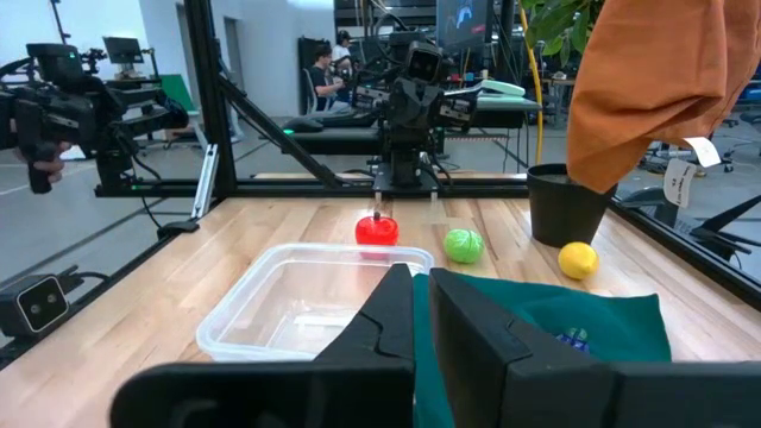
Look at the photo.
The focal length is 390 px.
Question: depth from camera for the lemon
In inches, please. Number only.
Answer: 17.8

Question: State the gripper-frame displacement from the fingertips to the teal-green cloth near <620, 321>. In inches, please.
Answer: 8.9 to the right, 6.7 down, 8.7 forward

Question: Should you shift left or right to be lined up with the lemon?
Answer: right

